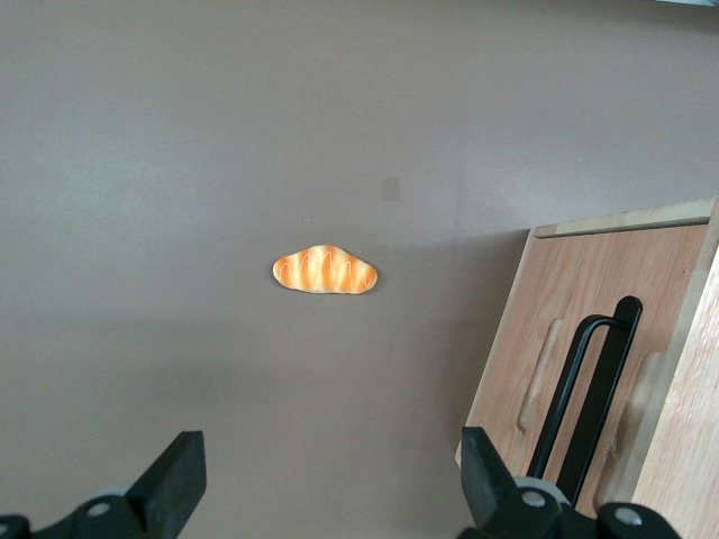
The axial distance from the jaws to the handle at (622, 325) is 17.1cm.
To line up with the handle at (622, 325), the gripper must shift right.
